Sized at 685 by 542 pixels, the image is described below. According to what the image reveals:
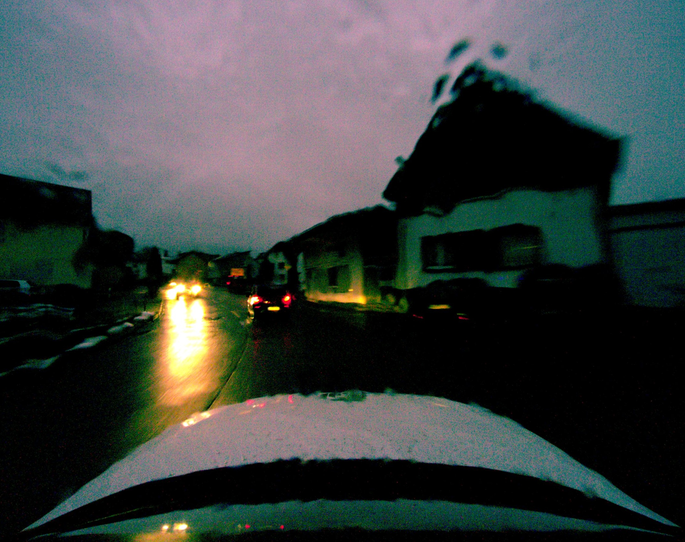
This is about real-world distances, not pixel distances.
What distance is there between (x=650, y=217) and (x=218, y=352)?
40.1 ft

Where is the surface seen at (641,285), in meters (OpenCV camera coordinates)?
(8.60, 0.43, 8.48)

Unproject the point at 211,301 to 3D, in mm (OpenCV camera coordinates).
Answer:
(-19998, 4612, 44012)

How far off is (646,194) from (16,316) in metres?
17.4

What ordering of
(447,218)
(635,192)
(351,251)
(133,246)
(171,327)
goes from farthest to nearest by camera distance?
(133,246) → (351,251) → (447,218) → (171,327) → (635,192)

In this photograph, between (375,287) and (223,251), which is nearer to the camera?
(375,287)

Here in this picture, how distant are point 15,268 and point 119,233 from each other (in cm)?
1744

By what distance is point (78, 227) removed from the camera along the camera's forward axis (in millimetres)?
21003

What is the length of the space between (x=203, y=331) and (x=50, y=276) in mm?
18940

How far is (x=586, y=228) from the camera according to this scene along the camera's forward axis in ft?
30.2

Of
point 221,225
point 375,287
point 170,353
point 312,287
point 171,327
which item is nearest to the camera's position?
point 170,353

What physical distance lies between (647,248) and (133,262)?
120ft

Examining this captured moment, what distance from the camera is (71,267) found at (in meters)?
20.6

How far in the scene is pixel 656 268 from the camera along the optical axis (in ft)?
27.2

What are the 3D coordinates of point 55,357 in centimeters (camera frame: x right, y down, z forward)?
(-601, 178, 594)

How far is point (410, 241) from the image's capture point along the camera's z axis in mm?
13229

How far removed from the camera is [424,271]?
12704mm

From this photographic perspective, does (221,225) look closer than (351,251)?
No

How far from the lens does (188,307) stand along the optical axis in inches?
988

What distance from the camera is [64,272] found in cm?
2029

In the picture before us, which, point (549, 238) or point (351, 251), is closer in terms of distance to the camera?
point (549, 238)

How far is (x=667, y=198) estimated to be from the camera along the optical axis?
8.16 m

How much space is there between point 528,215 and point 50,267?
28.3 meters
